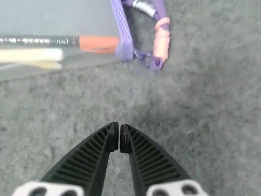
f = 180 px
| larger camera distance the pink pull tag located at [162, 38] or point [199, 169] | the pink pull tag located at [162, 38] |
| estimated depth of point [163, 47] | 18.3 cm |
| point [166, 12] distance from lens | 20.1 cm |
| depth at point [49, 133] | 17.2 cm |
